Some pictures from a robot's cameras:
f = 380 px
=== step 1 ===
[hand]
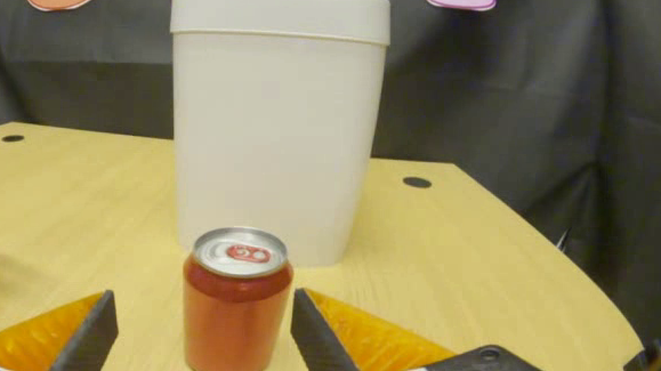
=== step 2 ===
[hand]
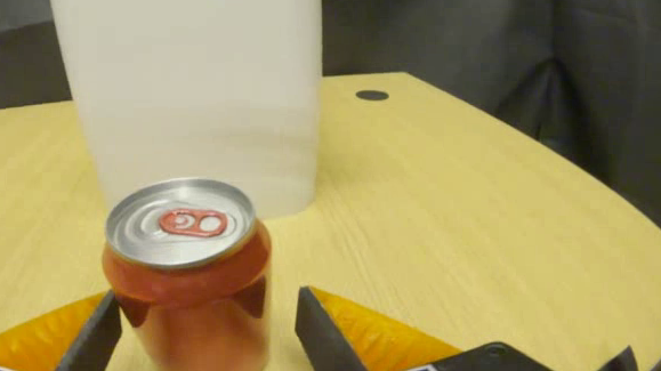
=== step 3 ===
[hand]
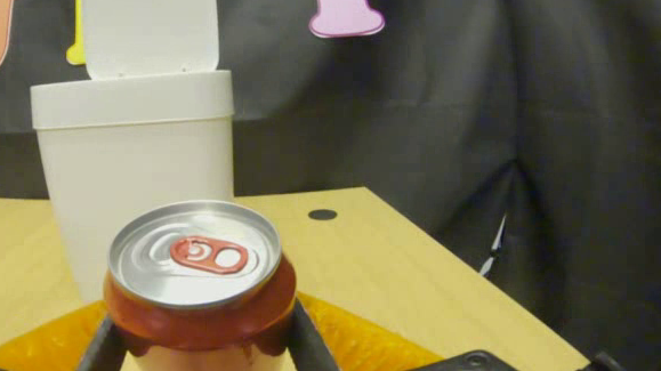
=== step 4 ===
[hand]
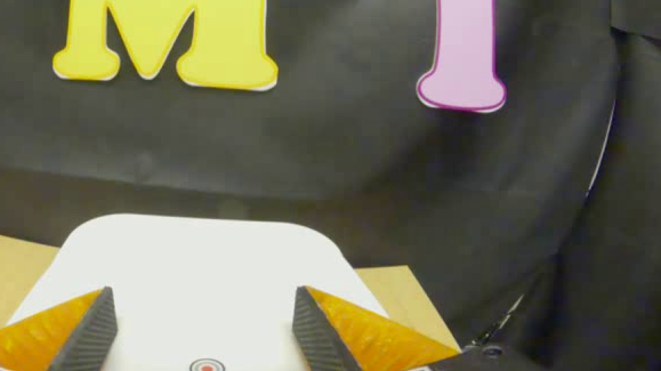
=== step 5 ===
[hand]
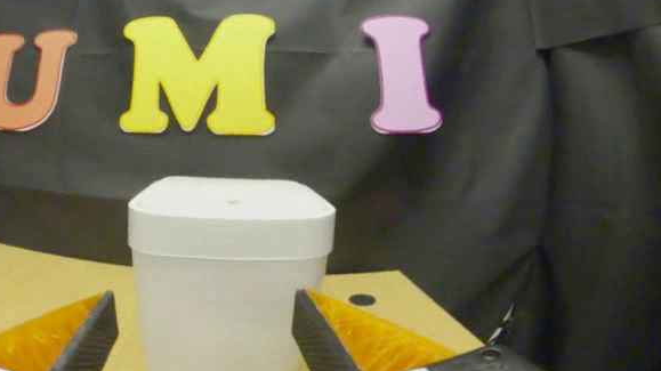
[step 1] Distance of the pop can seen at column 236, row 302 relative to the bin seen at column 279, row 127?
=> My estimate is 183 millimeters.
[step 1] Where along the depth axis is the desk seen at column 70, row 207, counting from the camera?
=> I'd estimate 394 millimeters.
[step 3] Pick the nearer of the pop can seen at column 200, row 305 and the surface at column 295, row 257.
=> The pop can seen at column 200, row 305 is closer.
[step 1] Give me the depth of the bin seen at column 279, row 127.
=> It's about 313 millimeters away.
